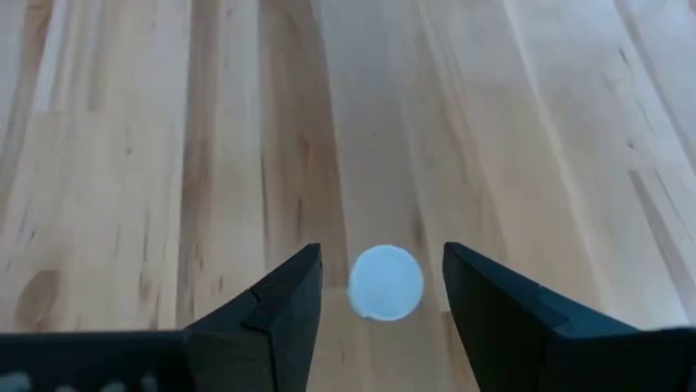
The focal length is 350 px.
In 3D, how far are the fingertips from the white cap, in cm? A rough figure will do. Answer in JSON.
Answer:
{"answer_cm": 2}
